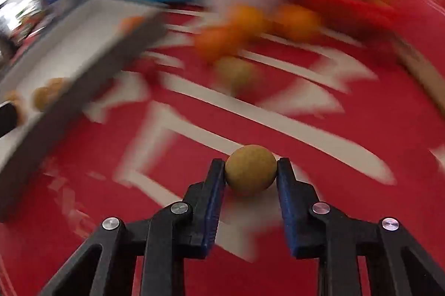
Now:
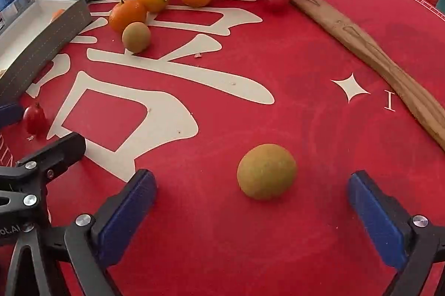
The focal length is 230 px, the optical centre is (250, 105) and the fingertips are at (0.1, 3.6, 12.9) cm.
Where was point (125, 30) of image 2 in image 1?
[221, 62]
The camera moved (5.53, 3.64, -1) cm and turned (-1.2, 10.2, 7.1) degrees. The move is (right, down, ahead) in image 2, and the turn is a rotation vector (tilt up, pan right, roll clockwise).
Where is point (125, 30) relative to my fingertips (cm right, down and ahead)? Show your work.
In image 1: (221, 62)
Lens distortion: too large to triangulate
Depth by eye ≈ 16.1 cm
Right of the camera ≈ -10.3 cm
Down from the camera ≈ -6.2 cm
Offset = (right, down, depth) - fingertips = (-10.3, -6.2, 16.1) - (0.1, 3.6, 12.9) = (-10.4, -9.8, 3.2) cm
If I closed now, would that point be between the fingertips? no
